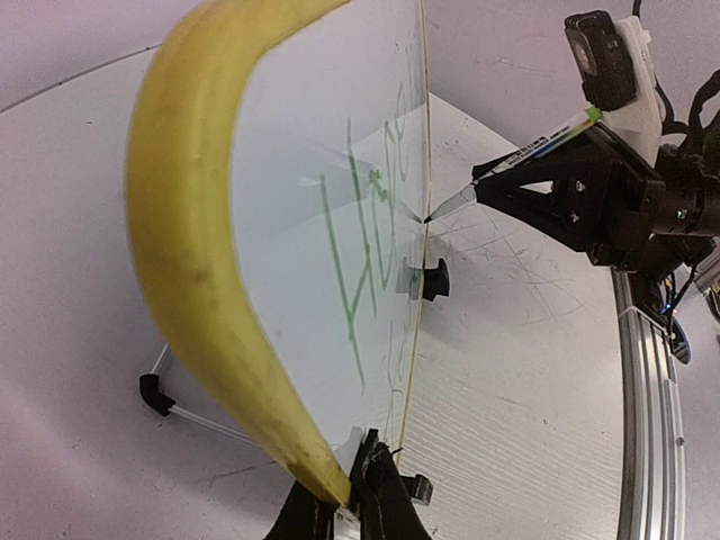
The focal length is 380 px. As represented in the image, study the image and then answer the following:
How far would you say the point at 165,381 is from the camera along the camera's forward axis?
0.196 meters

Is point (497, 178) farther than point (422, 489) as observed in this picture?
Yes

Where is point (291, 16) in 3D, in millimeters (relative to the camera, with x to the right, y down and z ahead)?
(-11, -46, 60)

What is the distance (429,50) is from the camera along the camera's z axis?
1.984 feet

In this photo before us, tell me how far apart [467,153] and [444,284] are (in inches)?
11.52

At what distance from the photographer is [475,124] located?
595 mm

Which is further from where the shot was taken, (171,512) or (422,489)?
(422,489)

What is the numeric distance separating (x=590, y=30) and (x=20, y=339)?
0.365 metres

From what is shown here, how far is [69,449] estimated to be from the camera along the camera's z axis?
0.490 ft

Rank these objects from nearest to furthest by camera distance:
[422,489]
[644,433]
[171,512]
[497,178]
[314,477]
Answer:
1. [314,477]
2. [171,512]
3. [422,489]
4. [497,178]
5. [644,433]

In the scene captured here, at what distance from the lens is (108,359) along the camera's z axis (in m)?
0.189

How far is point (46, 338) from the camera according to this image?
179 millimetres

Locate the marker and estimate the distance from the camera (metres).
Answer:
(529, 151), 0.216 metres

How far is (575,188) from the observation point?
0.204m

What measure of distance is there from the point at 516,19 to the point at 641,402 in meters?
0.586

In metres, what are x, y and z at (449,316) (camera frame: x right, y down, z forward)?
(0.080, 0.043, 0.301)

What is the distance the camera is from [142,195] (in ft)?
0.131

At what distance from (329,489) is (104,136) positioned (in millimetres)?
361
